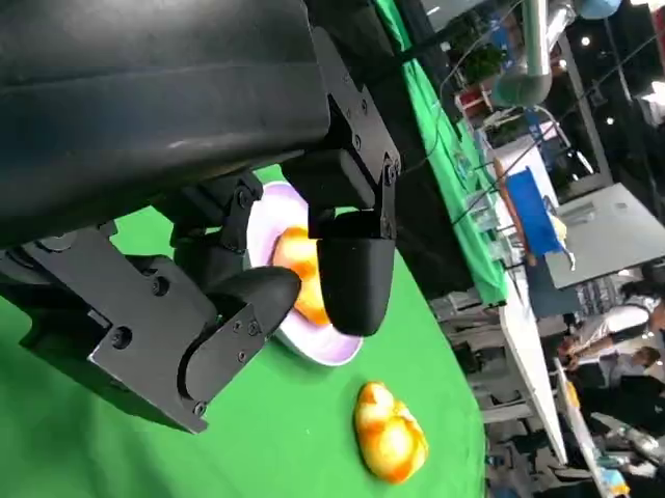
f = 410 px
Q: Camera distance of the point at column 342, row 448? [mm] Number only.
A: 390
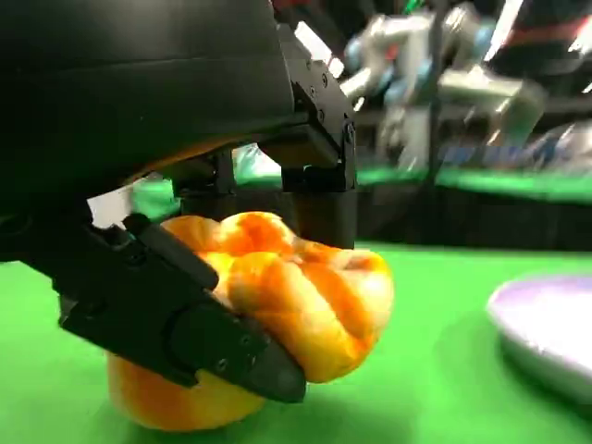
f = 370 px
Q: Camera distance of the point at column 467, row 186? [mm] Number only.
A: 766
